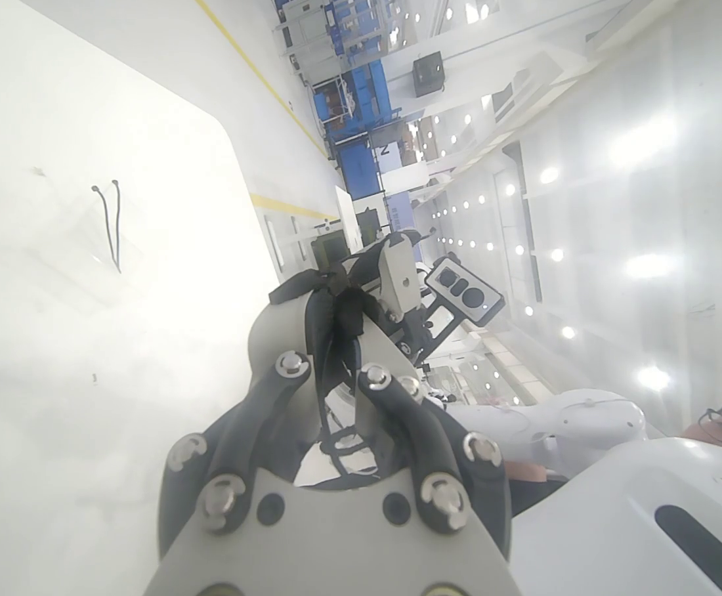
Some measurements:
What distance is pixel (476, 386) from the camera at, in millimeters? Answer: 5986 mm.
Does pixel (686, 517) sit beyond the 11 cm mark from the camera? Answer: Yes.
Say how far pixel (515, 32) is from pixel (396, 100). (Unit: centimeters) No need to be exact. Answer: 186 cm.
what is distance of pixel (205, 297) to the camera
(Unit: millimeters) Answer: 464 mm.
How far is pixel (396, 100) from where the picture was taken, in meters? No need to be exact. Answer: 5.31 m.
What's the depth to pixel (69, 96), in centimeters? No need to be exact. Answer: 32 cm.
